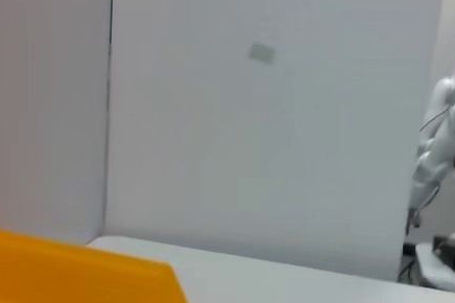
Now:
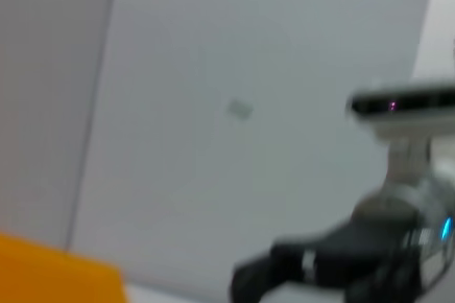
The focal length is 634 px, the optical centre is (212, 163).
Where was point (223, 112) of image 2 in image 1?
[244, 60]
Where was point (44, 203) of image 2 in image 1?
[75, 179]
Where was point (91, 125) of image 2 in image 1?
[108, 90]
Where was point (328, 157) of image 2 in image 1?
[359, 94]
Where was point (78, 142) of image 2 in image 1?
[99, 110]
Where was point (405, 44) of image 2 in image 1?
out of view
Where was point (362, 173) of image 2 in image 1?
[396, 107]
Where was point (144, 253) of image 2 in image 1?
[180, 212]
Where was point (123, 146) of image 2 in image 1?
[145, 108]
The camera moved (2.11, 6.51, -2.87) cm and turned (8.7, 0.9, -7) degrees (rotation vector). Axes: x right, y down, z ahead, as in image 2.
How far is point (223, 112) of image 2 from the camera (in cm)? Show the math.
In image 1: (244, 60)
Lens distortion: small
With the camera's turn undone = (244, 60) rotated by (-8.7, -0.9, 7) degrees = (240, 161)
Parallax in y = 161 - 112 = 49 px
Pixels from centre = 161 - 163 = -2 px
Depth = (focal length * move down - pixels from centre * move ahead) / parallax = (634 * 6.51 - (-2) * (-2.87)) / 49 = (4127.34 - 5.74) / 49 = 4121.6 / 49 = 84.1 cm
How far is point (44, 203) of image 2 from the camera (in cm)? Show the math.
In image 1: (75, 179)
Lens distortion: small
With the camera's turn undone = (75, 179) rotated by (-8.7, -0.9, 7) degrees = (56, 259)
Parallax in y = 259 - 203 = 56 px
Pixels from centre = 259 - 163 = 96 px
Depth = (focal length * move down - pixels from centre * move ahead) / parallax = (634 * 6.51 - 96 * (-2.87)) / 56 = (4127.34 - (-275.52)) / 56 = 4402.86 / 56 = 78.6 cm
